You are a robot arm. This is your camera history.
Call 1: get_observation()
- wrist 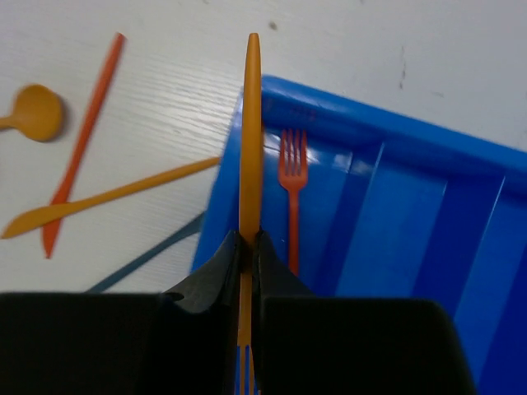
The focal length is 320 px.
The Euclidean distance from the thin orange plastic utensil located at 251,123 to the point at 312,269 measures 16.7cm.
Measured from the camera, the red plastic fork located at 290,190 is 25.3cm away.
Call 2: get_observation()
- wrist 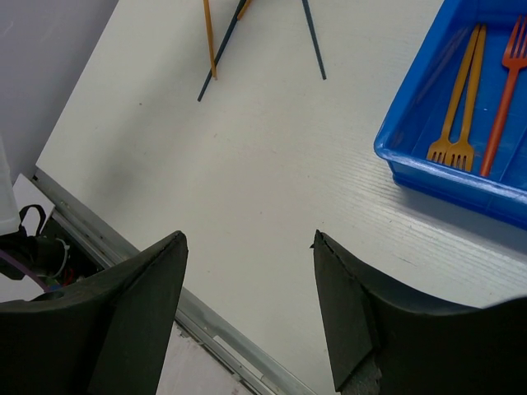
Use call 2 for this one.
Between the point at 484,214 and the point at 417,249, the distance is 6.3cm.
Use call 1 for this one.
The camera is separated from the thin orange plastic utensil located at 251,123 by 12.9cm.
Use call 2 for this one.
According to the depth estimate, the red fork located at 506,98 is 29.1cm from the camera.
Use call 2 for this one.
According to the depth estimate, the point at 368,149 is 35.1cm from the camera.
